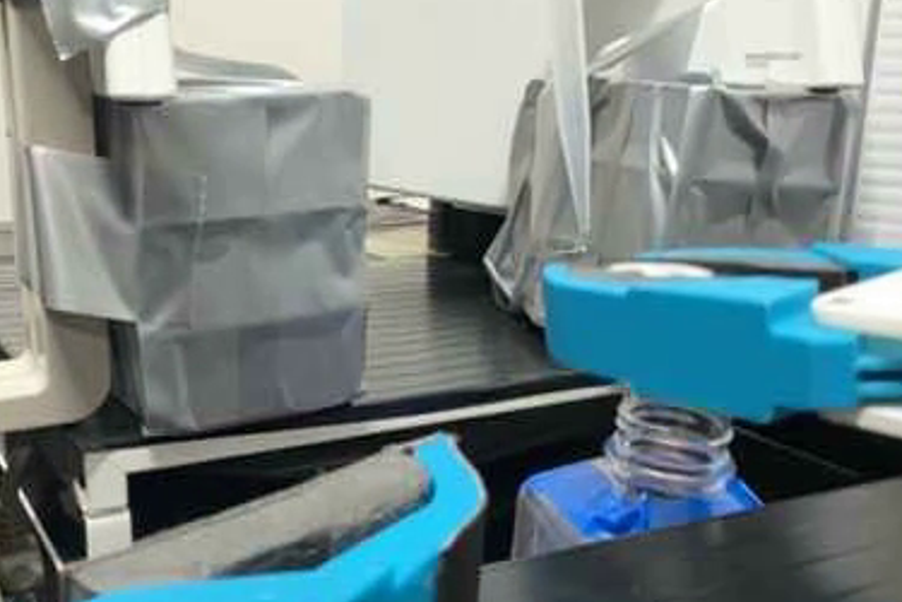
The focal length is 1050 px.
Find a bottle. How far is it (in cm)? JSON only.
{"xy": [667, 473], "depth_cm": 33.9}
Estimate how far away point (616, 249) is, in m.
0.43
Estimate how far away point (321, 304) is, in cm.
36.9
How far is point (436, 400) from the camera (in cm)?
41.1
